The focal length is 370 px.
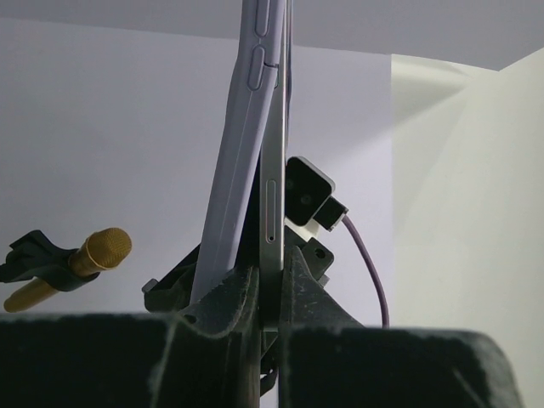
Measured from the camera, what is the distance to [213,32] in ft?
2.643

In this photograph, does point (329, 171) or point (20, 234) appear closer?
point (20, 234)

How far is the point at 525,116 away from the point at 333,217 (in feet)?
3.476

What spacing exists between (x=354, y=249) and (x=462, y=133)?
0.474 meters

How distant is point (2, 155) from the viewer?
0.709m

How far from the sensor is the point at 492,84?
3.354 ft

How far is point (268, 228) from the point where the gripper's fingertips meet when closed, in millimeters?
35

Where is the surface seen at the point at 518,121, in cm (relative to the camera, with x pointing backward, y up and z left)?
(-103.4, 24.2, -72.5)

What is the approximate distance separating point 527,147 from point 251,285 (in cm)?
122.4

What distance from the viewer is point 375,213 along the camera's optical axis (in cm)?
89.2

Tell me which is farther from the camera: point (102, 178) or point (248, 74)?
point (102, 178)

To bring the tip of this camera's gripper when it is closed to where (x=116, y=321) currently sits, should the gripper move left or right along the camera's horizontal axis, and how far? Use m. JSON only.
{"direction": "left", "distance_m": 0.017}

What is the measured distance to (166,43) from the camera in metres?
0.796

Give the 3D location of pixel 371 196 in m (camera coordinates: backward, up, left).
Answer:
(-0.891, 0.018, -0.244)

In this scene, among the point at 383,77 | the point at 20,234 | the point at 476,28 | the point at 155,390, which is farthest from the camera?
the point at 383,77

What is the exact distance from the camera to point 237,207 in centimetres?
11.2

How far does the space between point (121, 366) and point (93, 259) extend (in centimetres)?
45.8

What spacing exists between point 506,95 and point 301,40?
647 millimetres

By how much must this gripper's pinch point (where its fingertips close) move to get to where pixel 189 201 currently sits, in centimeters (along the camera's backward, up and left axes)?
(-62.6, 2.5, 17.4)

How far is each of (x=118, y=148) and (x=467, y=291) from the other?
0.948 metres

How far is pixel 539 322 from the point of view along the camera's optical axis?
1036mm

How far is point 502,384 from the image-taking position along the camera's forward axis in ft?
0.098

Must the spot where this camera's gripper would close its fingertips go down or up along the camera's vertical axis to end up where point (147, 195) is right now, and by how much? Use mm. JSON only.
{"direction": "up", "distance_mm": 35}

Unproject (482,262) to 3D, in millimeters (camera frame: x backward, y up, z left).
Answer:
(-997, -164, -594)

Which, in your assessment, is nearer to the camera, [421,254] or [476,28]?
[476,28]

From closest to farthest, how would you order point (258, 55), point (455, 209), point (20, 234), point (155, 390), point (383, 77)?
point (155, 390) < point (258, 55) < point (20, 234) < point (383, 77) < point (455, 209)

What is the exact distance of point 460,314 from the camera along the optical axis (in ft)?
3.198
